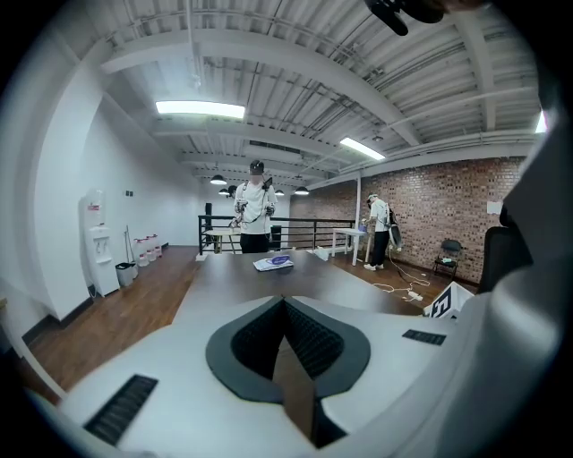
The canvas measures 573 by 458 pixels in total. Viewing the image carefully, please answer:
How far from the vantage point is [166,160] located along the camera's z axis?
2.724 meters

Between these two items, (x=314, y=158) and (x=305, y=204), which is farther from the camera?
(x=305, y=204)

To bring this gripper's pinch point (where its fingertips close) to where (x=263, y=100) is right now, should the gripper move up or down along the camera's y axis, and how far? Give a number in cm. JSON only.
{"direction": "up", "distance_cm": 217.5}

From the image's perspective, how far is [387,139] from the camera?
2.429 meters

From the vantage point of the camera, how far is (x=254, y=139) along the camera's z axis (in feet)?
8.748

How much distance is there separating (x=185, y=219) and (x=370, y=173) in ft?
21.180

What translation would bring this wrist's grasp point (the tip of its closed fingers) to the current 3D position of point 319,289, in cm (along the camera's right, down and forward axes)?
(14.9, 22.7, 43.1)

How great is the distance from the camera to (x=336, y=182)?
4814 millimetres

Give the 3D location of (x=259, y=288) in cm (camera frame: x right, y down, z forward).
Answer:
(-10.0, 26.9, 53.3)

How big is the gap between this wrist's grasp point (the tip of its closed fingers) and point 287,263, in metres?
0.706

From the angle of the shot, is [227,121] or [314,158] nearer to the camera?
[227,121]

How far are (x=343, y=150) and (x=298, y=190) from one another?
218.1 centimetres

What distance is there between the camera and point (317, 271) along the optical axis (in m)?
0.730

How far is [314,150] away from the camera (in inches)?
122.52

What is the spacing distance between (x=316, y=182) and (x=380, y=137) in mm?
3951

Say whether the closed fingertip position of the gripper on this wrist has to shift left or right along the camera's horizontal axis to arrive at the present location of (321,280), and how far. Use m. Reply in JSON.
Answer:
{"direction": "right", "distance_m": 0.183}

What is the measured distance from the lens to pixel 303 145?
2988 mm

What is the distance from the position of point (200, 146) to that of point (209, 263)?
416.5 centimetres

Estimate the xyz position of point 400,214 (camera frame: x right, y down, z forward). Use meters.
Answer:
(2.987, -0.266, 2.791)

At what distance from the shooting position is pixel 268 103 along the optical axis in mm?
1882

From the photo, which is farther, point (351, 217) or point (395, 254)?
point (351, 217)

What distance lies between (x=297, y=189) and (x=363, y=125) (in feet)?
10.391

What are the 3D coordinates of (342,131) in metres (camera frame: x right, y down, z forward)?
(1.352, -2.114, 2.572)

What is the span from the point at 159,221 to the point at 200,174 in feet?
9.684

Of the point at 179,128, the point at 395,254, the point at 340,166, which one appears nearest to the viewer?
the point at 179,128

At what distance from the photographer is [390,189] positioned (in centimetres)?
300.8

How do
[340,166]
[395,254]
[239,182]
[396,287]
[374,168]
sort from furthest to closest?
[239,182] > [340,166] > [374,168] > [395,254] > [396,287]
